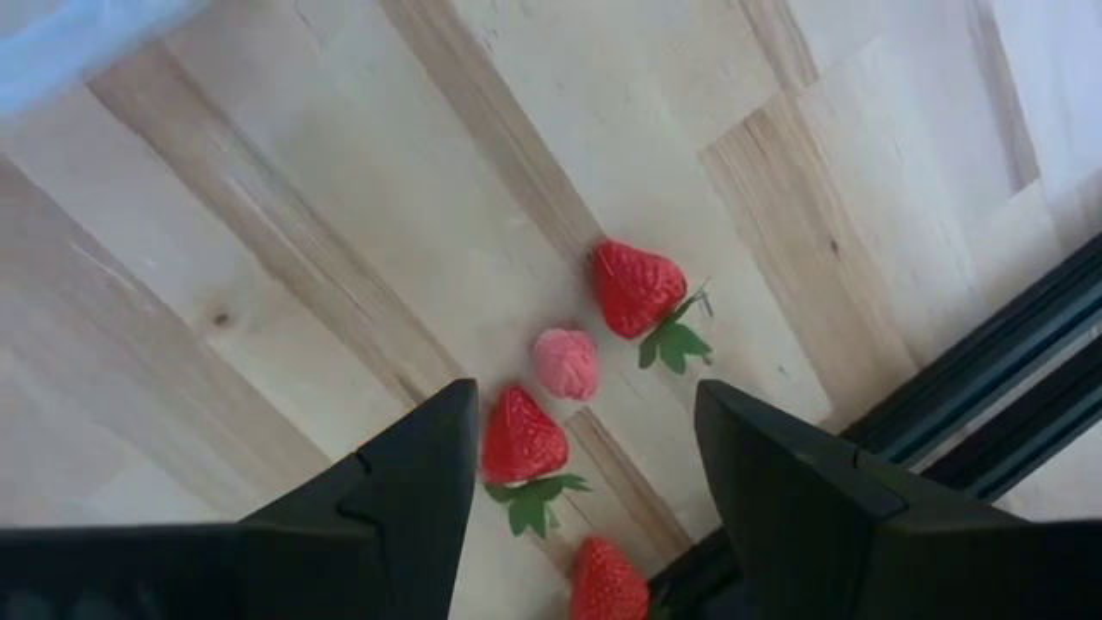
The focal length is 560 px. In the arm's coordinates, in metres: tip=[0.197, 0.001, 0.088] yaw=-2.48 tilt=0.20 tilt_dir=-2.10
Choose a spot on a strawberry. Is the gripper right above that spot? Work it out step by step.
Strawberry: pixel (610, 596)
Going straight down, the gripper lands at: (527, 281)
Error right in the image ≈ 0.029 m
Error up in the image ≈ -0.128 m
Image right, in the arm's axes = (cos(yaw), sin(yaw)) = (cos(-2.48), sin(-2.48)) = (-0.789, -0.614)
Image up, in the arm's axes = (-sin(yaw), cos(yaw)) = (0.614, -0.789)
Move = error right × image right + error up × image up = 0.029 × (-0.789, -0.614) + (-0.128) × (0.614, -0.789) = (-0.101, 0.083) m
New position = tip + move = (0.197, 0.001) + (-0.101, 0.083) = (0.096, 0.084) m
Distance to move = √((-0.101)² + 0.083²) = 0.131 m
Lined up (within 0.02 m)? 0.131 ≥ 0.02, so no
